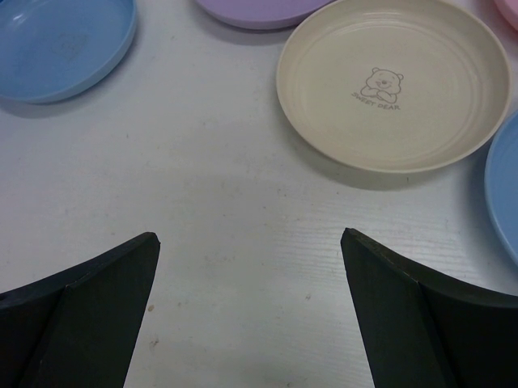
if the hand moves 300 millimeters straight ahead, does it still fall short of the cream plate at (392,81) no
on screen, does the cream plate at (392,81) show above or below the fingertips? above
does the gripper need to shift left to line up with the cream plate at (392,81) no
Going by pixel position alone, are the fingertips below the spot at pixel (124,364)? no
